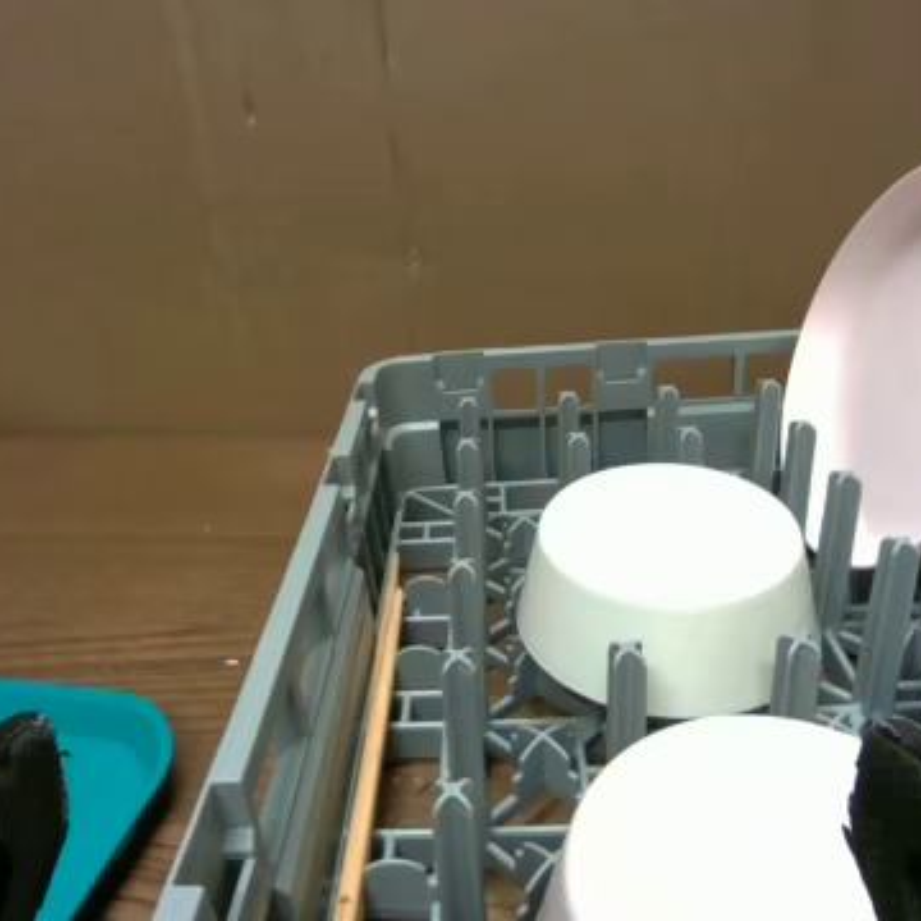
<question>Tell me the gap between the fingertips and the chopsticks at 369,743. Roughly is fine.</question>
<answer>23 centimeters</answer>
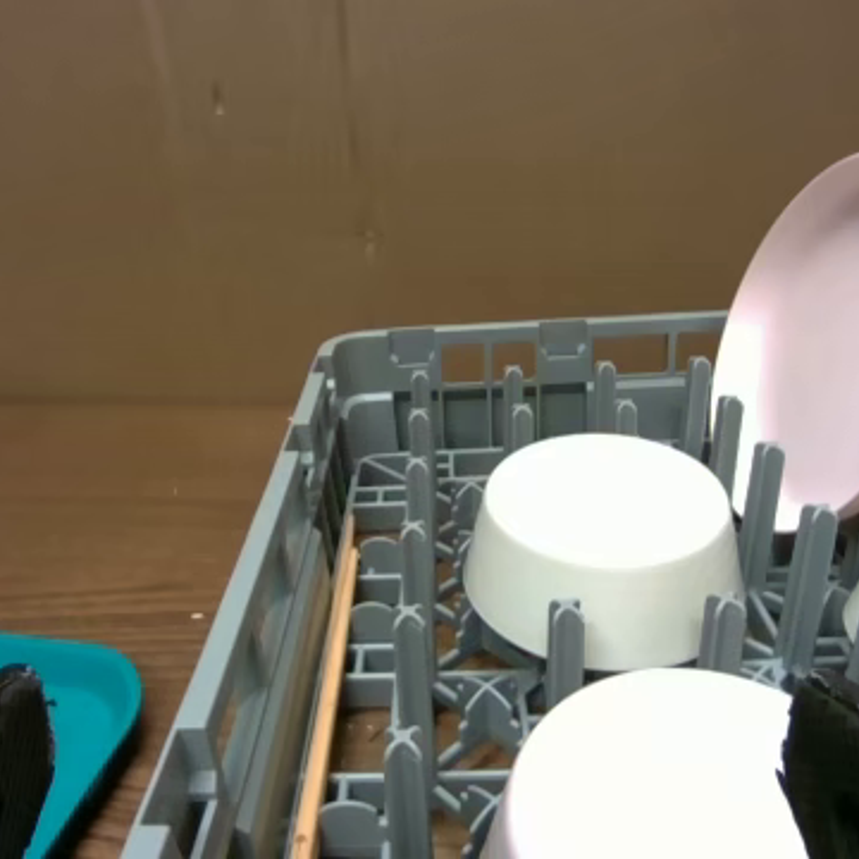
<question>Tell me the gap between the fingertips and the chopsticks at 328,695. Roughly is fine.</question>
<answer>23 centimeters</answer>
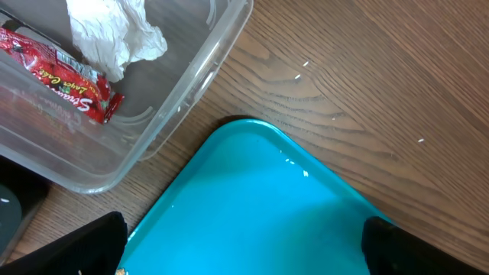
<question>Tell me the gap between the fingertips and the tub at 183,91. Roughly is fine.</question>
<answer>8 centimeters</answer>
